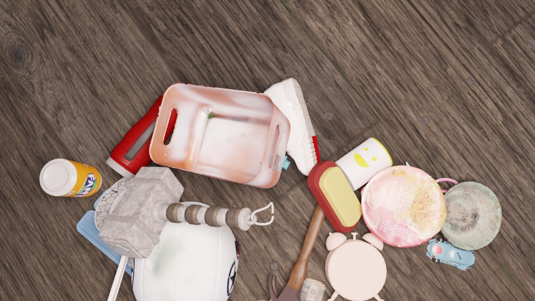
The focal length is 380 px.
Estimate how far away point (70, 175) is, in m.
0.82
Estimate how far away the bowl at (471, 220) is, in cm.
88.6
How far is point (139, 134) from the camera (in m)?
0.85
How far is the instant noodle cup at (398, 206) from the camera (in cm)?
87.3
